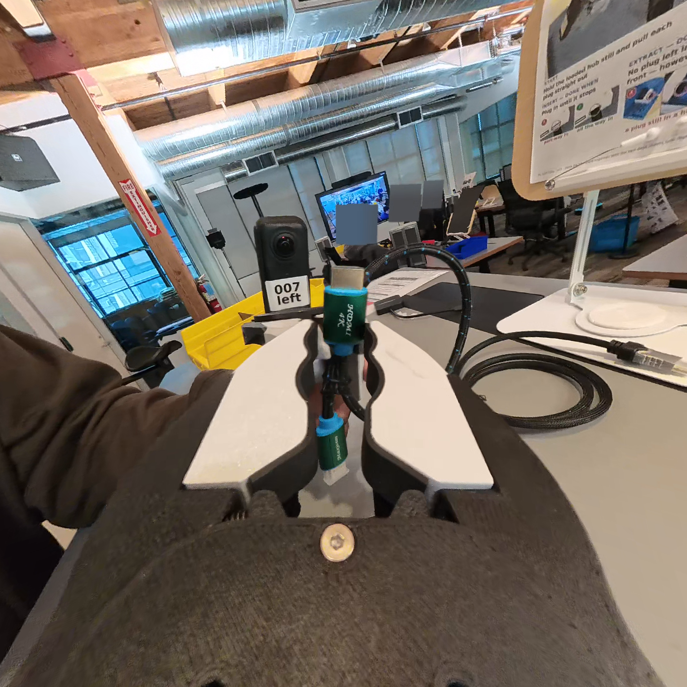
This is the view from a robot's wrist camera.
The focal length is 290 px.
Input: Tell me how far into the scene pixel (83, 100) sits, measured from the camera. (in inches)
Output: 87.9 in
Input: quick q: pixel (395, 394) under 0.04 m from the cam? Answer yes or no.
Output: No
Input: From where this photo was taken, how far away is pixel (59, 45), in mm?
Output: 2112 mm
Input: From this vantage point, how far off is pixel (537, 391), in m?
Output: 0.285 m
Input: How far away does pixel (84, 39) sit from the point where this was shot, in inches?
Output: 84.5 in
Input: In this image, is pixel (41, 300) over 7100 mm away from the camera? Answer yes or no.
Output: No
